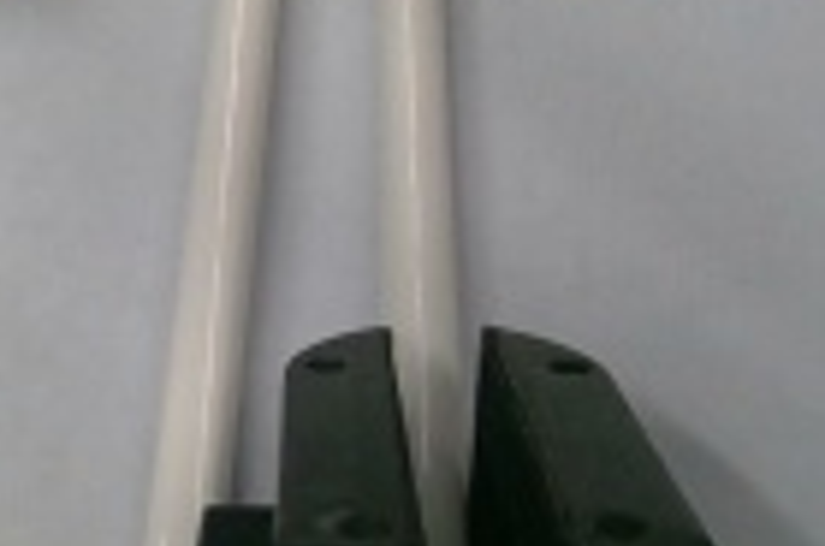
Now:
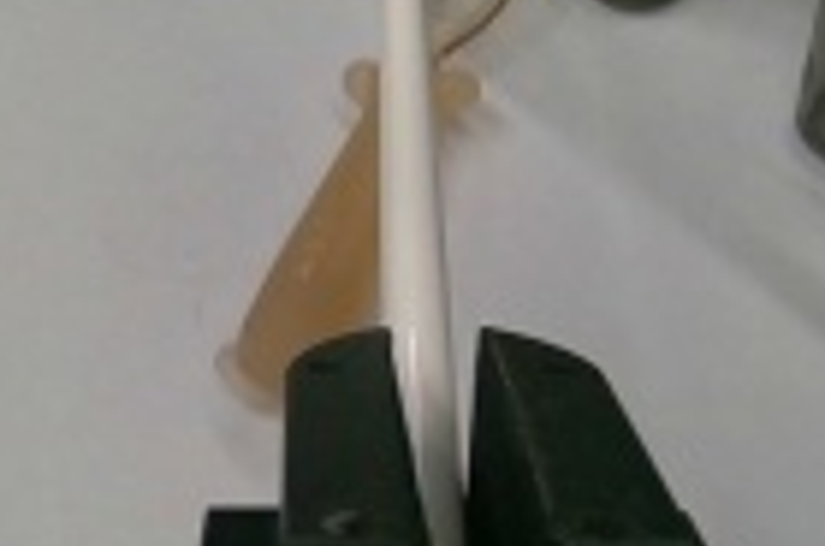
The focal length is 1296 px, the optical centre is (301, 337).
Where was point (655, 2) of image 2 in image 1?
out of view
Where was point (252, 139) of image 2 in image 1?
out of view
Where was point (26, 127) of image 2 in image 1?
out of view
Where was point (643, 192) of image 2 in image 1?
out of view
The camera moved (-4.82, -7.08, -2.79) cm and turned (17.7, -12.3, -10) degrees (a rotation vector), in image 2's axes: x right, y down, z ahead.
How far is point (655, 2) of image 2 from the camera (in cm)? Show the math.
In image 1: out of view, so can't triangulate
Depth ≈ 26.5 cm
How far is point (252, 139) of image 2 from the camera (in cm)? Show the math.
In image 1: out of view, so can't triangulate
Depth ≈ 25.9 cm
